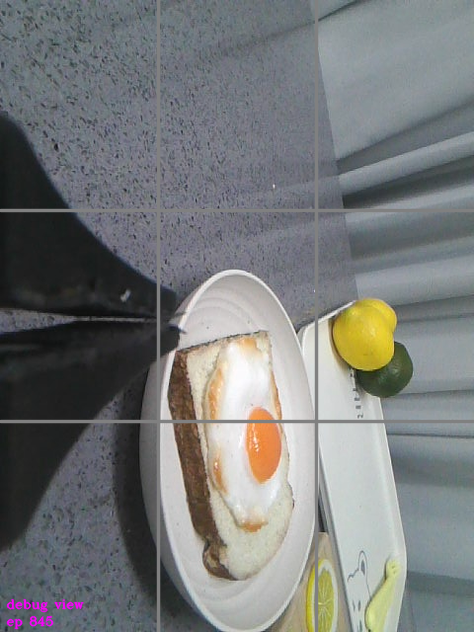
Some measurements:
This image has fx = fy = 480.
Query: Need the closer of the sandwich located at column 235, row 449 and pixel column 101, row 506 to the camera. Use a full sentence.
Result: Between the sandwich located at column 235, row 449 and pixel column 101, row 506, the lens is nearest to pixel column 101, row 506.
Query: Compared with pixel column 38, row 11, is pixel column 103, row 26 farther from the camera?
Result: yes
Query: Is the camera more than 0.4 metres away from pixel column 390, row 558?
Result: yes
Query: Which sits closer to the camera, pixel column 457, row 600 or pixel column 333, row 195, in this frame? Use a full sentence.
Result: Weighing pixel column 457, row 600 against pixel column 333, row 195 for camera distance, the nearer is pixel column 333, row 195.
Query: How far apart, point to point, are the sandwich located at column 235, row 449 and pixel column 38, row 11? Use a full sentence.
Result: The straight-line distance between the sandwich located at column 235, row 449 and pixel column 38, row 11 is 0.226 metres.
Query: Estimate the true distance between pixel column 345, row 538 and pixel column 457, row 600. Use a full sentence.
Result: From pixel column 345, row 538 to pixel column 457, row 600 it is 0.417 metres.
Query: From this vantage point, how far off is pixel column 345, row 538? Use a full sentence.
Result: The camera's distance to pixel column 345, row 538 comes out to 0.476 metres.
